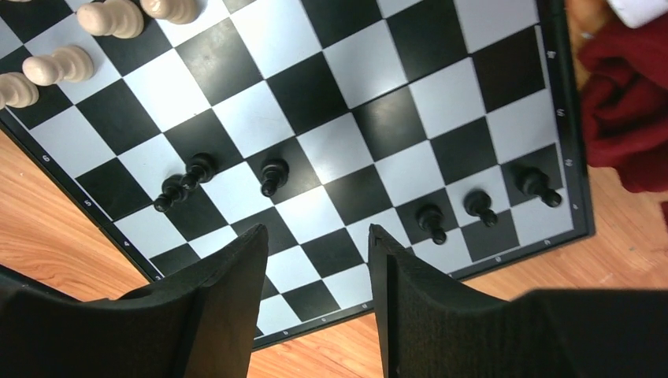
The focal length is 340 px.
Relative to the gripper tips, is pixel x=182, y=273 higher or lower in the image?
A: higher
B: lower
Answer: B: lower
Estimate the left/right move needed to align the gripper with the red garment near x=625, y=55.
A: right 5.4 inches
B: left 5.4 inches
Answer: A: right 5.4 inches
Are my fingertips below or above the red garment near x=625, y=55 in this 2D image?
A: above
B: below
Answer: B: below
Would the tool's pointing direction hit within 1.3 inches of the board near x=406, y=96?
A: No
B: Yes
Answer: A: No
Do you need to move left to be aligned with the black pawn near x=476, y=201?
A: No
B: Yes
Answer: A: No
